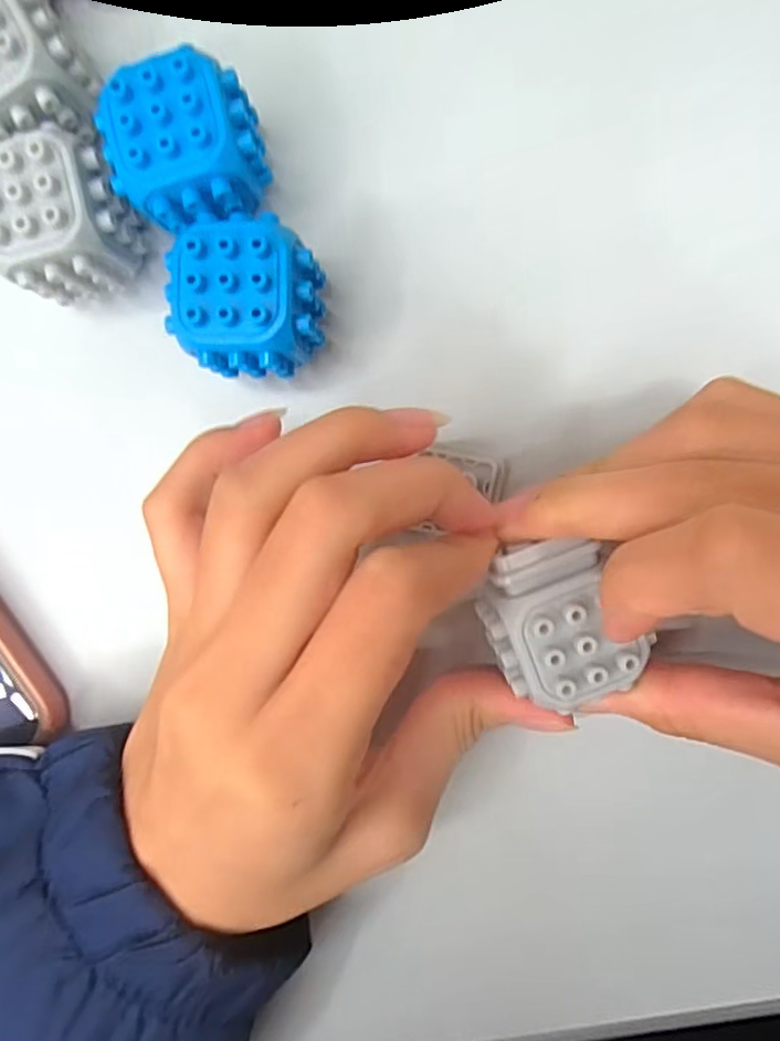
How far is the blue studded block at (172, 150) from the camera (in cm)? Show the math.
Endpoints: (178, 46), (225, 218)
True span ≈ 4.7 cm
Span in pixels = √((225 - 178)² + (218 - 46)²) = 178 px
Focal length ≈ 640 px
Depth = focal length · true span / span in pixels = 640 · 4.7 / 178 = 16.9 cm
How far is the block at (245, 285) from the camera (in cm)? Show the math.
Endpoints: (262, 212), (262, 377)
True span ≈ 4.4 cm
Span in pixels = 377 - 212 = 165 px
Depth = focal length · true span / span in pixels = 640 · 4.4 / 165 = 17.1 cm
